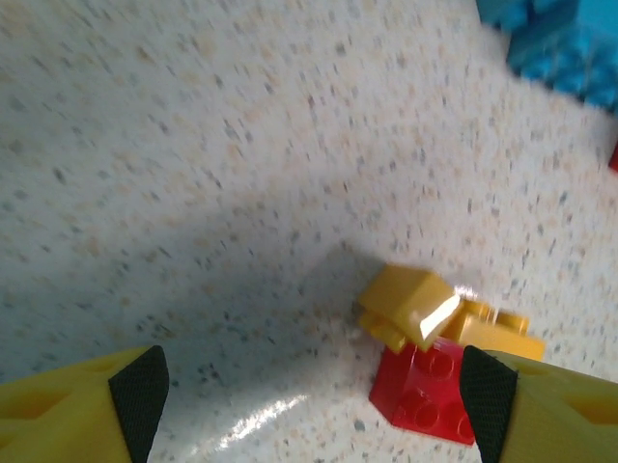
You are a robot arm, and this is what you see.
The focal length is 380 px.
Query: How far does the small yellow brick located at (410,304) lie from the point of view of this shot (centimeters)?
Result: About 10.7 cm.
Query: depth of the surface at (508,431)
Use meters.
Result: Close to 0.072 m.
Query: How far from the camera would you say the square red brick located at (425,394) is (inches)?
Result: 4.7 in from the camera.
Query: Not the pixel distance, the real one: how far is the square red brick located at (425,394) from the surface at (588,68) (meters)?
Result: About 0.134 m, straight-line.
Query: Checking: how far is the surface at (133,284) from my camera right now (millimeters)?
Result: Approximately 121 mm.
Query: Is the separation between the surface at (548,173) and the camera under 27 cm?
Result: Yep.
